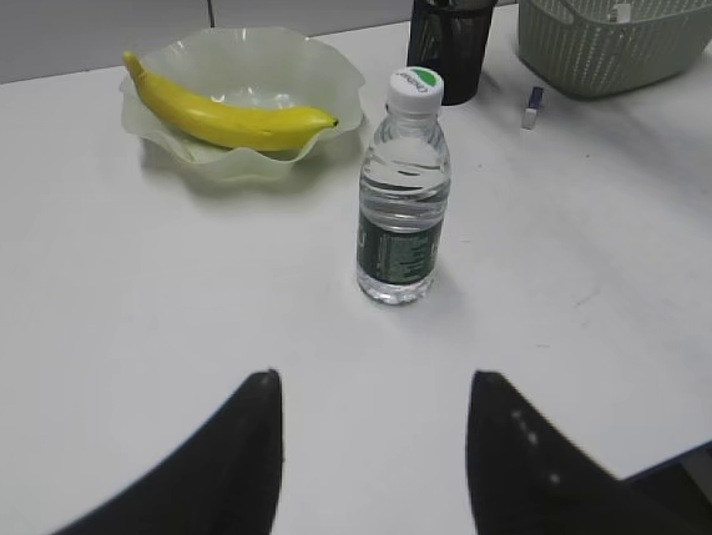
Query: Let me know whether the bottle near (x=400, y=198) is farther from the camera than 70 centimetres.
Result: no
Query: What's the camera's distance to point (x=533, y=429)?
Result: 9.4 centimetres
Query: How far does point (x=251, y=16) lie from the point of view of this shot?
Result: 67.8 centimetres
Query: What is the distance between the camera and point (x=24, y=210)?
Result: 50.9 centimetres
